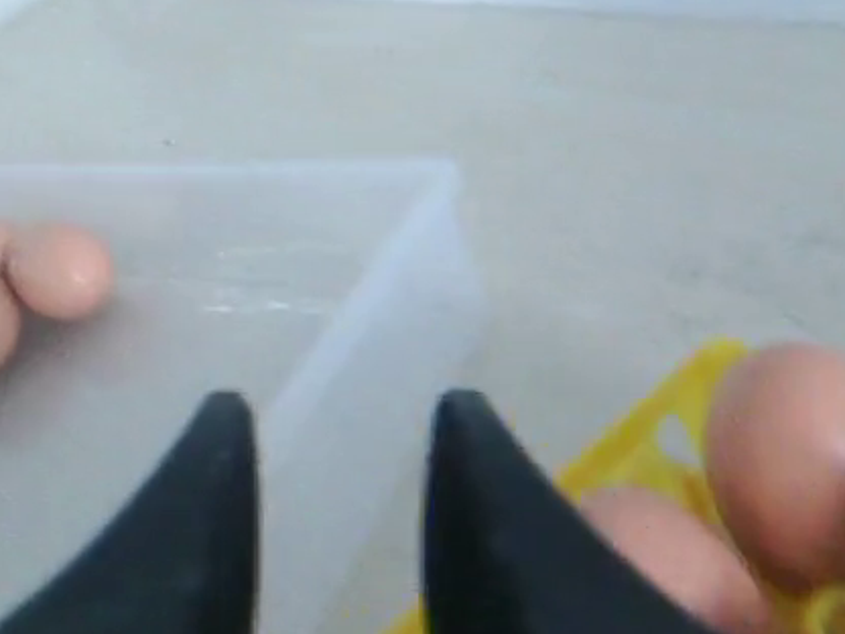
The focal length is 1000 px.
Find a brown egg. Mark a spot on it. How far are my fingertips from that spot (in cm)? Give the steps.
Where the fingertips would meet: pixel (346, 460), depth ≈ 12.0 cm
Brown egg: pixel (815, 458), depth ≈ 18.5 cm
Forward = object depth − fingertip depth = 18.5 − 12.0 = 6.5 cm
Right of the fingertips ≈ 8.6 cm
Down from the fingertips ≈ 1.6 cm
Straight-line distance = √(forward² + right² + down²) = √(6.5² + 8.6² + 1.6²) = 10.9 cm
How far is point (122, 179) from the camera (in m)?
0.423
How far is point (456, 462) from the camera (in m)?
0.098
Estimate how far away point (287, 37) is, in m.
0.654
